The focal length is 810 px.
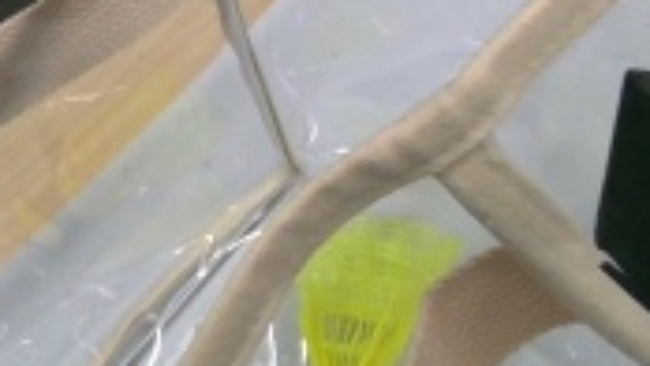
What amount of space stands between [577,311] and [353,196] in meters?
0.042

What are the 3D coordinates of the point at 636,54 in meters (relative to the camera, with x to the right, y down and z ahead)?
(0.127, -0.054, 0.351)

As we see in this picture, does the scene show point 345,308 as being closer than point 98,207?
Yes

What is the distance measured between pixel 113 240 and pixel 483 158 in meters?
0.256

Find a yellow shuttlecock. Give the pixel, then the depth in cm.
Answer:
(360, 308), 29.0 cm

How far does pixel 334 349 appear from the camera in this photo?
0.929ft

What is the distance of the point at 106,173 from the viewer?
14.95 inches

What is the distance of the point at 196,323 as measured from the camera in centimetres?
32.9

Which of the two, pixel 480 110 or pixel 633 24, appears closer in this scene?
pixel 480 110

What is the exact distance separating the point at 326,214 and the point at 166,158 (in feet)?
0.818

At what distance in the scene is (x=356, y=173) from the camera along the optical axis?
135 mm

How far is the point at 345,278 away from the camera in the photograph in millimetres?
296

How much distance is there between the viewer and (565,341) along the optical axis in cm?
29.7

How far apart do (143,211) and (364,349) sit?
132 millimetres

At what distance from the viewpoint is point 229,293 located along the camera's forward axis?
0.135 metres

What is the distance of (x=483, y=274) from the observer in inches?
6.11

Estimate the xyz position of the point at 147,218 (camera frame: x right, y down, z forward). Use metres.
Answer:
(-0.080, 0.016, 0.360)

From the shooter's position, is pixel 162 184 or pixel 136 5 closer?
pixel 136 5
